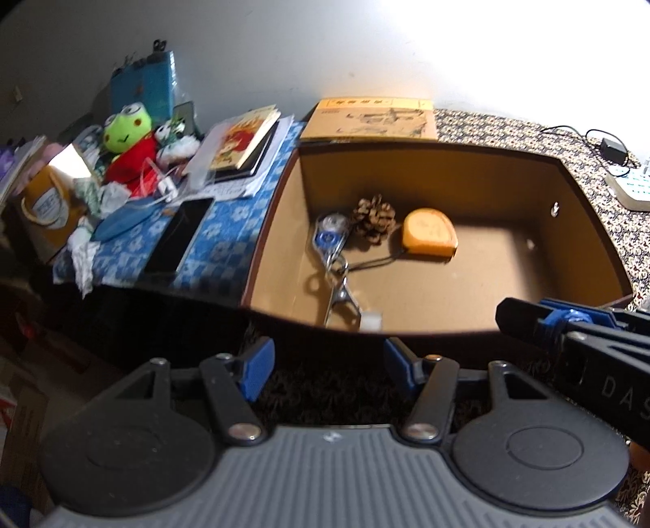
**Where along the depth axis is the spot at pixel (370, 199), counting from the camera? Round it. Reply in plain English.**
The spot at pixel (370, 199) is at a depth of 0.36 m.

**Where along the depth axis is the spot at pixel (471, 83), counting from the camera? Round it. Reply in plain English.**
The spot at pixel (471, 83) is at a depth of 0.49 m.

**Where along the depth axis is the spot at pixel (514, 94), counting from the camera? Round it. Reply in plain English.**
The spot at pixel (514, 94) is at a depth of 0.48 m.

